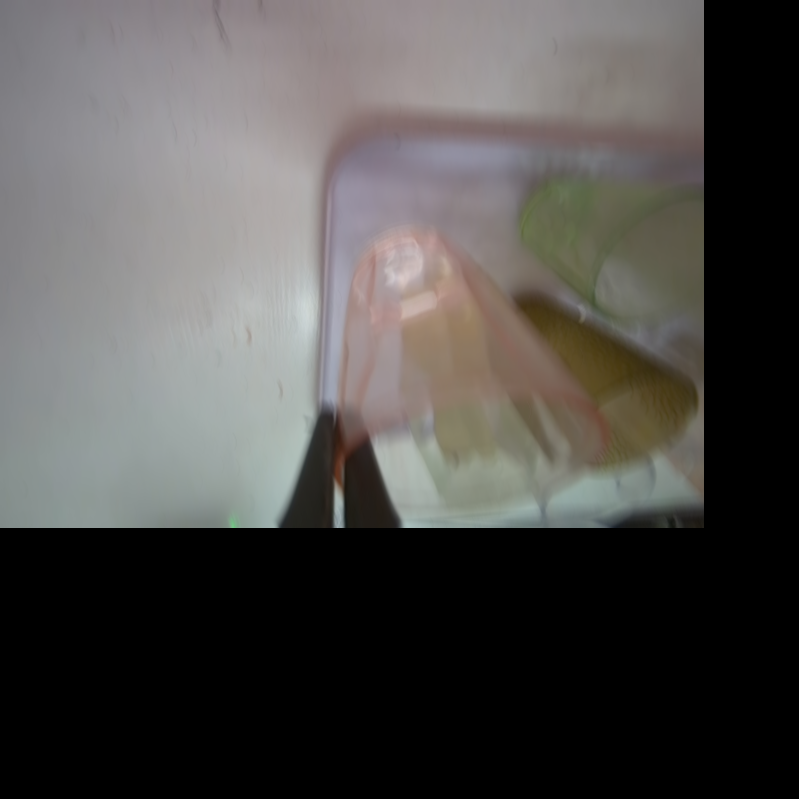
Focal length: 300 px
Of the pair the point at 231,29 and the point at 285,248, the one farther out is the point at 285,248.
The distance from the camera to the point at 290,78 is 17.2 cm.
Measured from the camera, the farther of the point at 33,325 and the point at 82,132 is the point at 33,325.
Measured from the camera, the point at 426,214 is 21.7 cm away.
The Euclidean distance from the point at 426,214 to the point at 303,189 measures 9.0 cm.
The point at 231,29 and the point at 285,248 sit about 12.6 cm from each other.
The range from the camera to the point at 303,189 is 19.9 cm.
